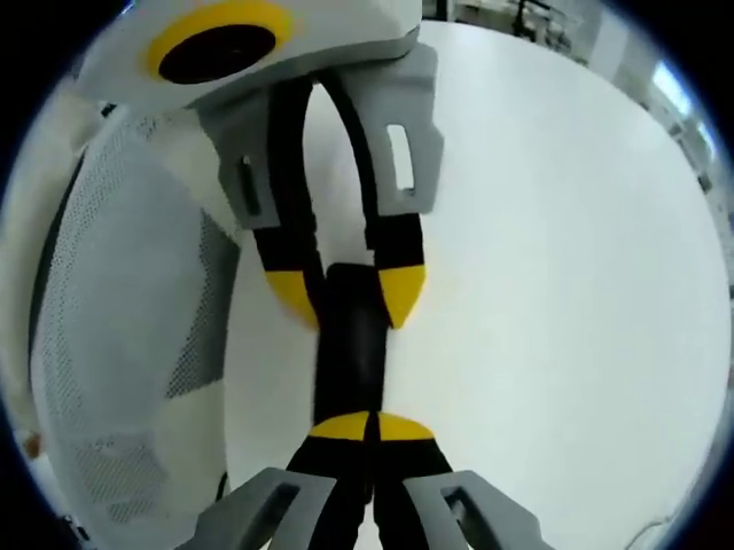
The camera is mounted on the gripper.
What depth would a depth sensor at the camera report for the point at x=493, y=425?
12.1 cm
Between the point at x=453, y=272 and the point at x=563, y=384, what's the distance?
11.4 cm
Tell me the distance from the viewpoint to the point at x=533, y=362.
12.5 cm
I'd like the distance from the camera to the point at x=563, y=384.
11.7 cm
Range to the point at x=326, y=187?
17.2 cm
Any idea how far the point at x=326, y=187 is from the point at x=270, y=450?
20.1 cm
